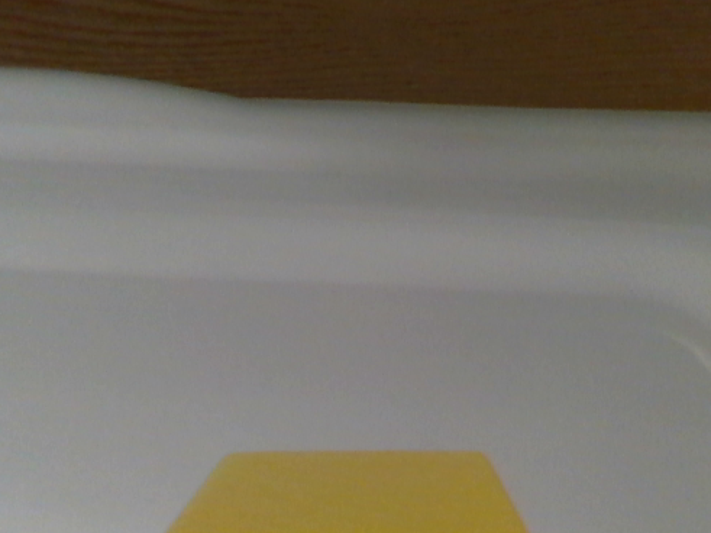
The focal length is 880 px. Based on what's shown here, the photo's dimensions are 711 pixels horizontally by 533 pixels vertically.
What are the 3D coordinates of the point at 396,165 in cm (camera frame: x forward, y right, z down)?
(33.5, 1.5, -3.8)

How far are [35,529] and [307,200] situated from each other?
17.2 centimetres

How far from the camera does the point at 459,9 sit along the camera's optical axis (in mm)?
339

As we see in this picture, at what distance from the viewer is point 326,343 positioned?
0.342 m

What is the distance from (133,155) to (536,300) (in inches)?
6.43

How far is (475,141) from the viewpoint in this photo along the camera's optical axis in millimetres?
332

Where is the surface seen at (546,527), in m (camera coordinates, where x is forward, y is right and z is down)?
(0.343, 0.074, 0.102)

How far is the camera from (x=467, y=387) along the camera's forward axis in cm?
34.1

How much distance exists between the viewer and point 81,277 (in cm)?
34.6

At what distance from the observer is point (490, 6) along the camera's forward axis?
338 mm

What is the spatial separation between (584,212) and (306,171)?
0.346ft

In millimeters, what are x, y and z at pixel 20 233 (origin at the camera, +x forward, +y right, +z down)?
(346, -130, -13)

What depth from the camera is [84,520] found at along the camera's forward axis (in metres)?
0.354

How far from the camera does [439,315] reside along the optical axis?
33.9 centimetres

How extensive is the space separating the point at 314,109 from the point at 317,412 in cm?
11.7

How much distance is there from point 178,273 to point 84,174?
0.170 ft

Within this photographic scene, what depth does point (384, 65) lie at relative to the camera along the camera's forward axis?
343 mm

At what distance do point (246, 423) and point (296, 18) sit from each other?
15.8 cm
